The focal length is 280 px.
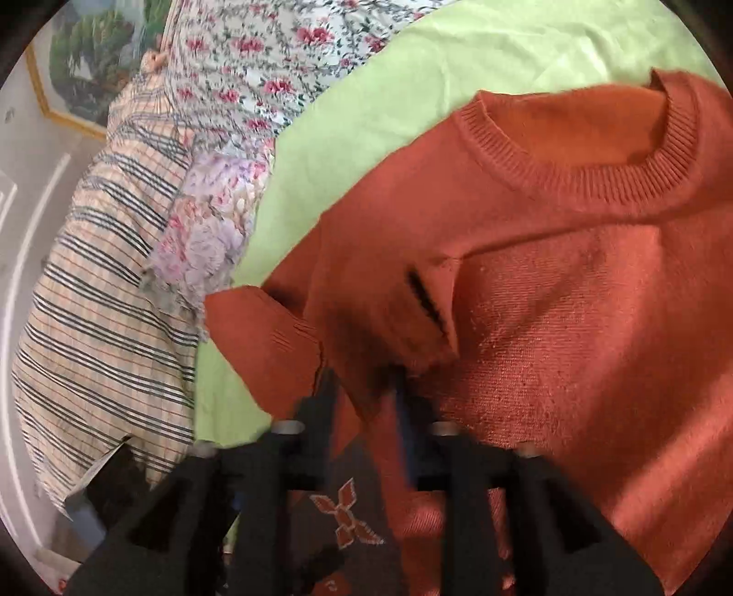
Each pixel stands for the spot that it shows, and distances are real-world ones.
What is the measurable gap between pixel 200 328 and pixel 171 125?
49.7cm

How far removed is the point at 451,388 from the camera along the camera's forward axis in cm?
13.1

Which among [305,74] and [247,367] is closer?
[247,367]

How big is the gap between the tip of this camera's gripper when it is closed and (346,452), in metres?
0.074

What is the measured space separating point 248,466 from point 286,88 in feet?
1.709

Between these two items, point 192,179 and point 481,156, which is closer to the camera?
point 481,156

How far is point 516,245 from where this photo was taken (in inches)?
4.99

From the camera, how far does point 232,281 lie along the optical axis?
0.544 metres

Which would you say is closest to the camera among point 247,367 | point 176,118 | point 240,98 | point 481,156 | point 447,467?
point 447,467

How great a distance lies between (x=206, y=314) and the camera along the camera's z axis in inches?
12.14

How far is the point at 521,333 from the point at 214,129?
695 millimetres

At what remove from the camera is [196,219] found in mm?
508

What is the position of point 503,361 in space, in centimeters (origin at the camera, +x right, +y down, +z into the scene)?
(6.2, 2.6, 11.2)

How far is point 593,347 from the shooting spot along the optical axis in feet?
0.291

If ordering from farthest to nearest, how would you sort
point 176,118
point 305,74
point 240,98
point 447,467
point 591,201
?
point 176,118 > point 240,98 > point 305,74 > point 591,201 > point 447,467

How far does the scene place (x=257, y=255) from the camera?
450 mm

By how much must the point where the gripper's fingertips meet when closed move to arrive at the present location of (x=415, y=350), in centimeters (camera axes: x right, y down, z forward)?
(2.8, -0.9, 2.4)

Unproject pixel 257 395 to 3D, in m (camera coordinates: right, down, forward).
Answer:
(-0.105, 0.093, 0.254)

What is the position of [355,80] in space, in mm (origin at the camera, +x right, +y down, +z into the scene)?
(-11, -300, 296)

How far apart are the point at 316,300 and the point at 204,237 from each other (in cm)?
44.5

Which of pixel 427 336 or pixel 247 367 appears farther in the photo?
pixel 247 367

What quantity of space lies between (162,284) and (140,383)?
9.05 inches

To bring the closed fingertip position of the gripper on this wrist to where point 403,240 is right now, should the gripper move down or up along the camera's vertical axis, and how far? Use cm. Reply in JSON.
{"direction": "up", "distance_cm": 7.7}

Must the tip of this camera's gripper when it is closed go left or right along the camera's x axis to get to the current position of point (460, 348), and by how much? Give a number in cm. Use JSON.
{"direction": "right", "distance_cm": 4.8}

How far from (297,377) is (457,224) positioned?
15.9 centimetres

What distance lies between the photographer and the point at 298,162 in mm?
391

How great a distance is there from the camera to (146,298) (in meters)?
0.501
